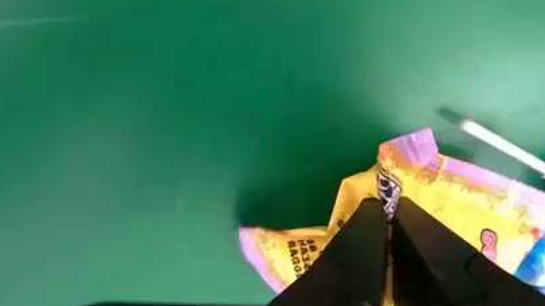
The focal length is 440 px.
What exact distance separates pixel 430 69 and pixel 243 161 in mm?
53

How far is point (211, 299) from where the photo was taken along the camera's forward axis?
0.413 feet

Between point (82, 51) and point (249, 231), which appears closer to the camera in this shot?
point (82, 51)

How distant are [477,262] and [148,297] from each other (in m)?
0.086

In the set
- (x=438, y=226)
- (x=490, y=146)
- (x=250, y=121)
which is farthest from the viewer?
(x=490, y=146)

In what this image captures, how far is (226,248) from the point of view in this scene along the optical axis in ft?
0.390

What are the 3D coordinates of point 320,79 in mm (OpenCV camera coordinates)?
(12, -17, 102)

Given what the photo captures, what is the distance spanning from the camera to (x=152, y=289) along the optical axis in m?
0.119

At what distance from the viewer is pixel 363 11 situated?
0.097 meters

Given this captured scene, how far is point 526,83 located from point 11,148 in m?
0.130

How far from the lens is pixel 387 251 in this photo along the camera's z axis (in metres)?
0.080

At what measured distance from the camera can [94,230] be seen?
0.348ft

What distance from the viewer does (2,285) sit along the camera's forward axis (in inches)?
4.21

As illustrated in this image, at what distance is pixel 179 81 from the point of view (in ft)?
0.310

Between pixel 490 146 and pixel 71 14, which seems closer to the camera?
pixel 71 14

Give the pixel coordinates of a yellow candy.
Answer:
(485, 212)

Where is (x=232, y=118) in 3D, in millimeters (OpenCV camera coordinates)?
(-9, -8, 101)

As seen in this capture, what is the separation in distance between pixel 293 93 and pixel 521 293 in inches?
2.51
